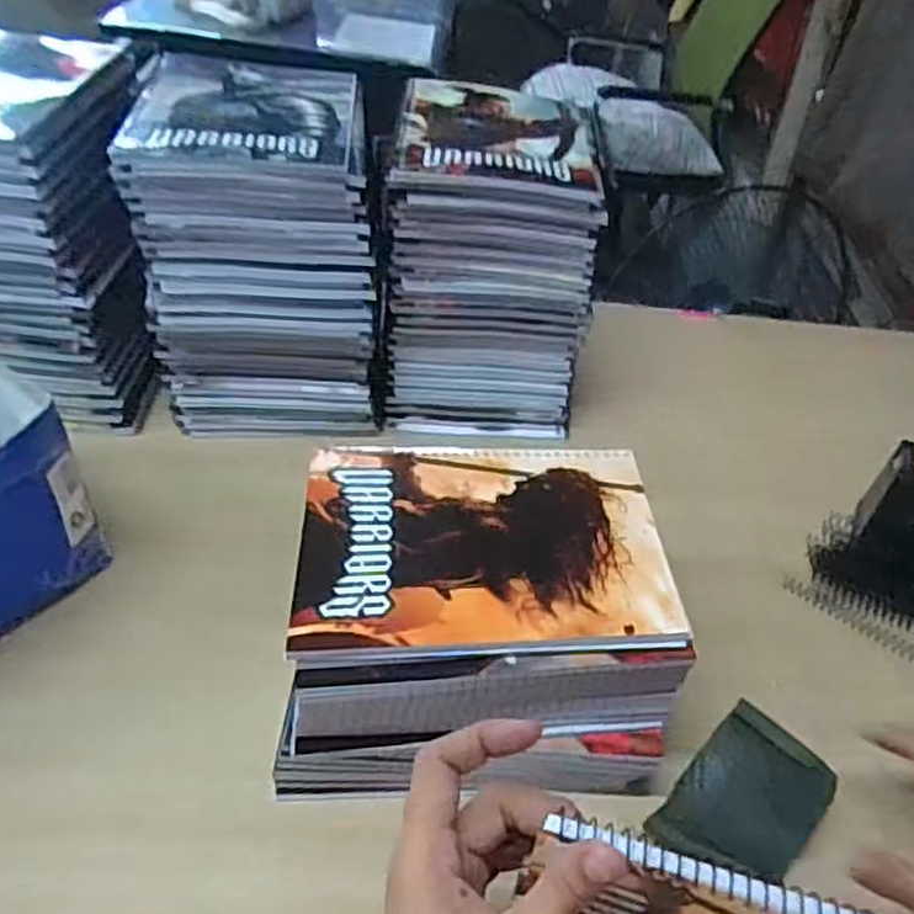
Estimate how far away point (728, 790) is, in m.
0.440
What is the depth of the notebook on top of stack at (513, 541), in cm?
44.2
